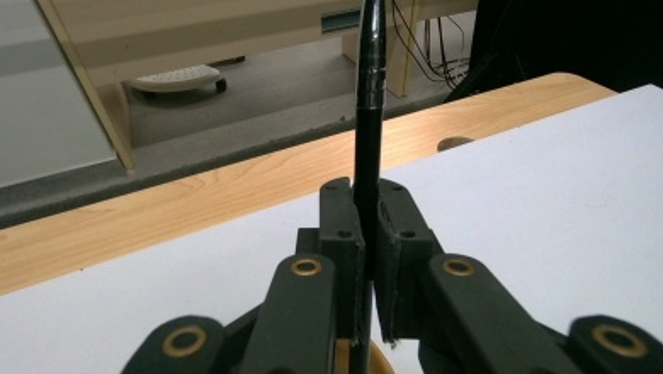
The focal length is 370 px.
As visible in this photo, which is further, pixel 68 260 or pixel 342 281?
pixel 68 260

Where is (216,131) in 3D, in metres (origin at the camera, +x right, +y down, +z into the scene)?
(-0.471, -0.226, 1.500)

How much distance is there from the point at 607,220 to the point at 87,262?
0.398 metres

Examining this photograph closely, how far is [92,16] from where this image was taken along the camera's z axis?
102.3cm

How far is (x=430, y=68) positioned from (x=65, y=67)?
54.95 inches

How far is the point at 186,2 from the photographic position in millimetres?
1109

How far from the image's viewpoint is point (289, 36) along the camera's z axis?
1.320 metres

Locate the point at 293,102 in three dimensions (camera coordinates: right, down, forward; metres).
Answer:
(-0.174, -0.379, 1.665)

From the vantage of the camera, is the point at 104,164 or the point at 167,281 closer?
the point at 167,281

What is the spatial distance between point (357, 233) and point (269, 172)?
0.287 meters

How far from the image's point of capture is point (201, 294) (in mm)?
237

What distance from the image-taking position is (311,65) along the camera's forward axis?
195.4 centimetres

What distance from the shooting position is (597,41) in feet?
3.450

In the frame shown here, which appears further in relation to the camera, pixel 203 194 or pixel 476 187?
pixel 203 194

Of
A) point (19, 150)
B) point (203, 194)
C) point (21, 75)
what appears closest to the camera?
point (203, 194)

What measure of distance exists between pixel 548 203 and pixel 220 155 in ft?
4.102

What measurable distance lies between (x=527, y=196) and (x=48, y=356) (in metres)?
0.346

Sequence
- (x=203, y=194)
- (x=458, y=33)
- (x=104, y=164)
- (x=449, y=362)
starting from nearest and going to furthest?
1. (x=449, y=362)
2. (x=203, y=194)
3. (x=104, y=164)
4. (x=458, y=33)

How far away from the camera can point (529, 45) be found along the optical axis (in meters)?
1.266

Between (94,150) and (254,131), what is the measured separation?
1.856ft

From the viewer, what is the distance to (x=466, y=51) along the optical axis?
1827 millimetres

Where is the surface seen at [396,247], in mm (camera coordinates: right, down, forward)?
(14, 13, 78)

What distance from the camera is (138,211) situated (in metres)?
0.322
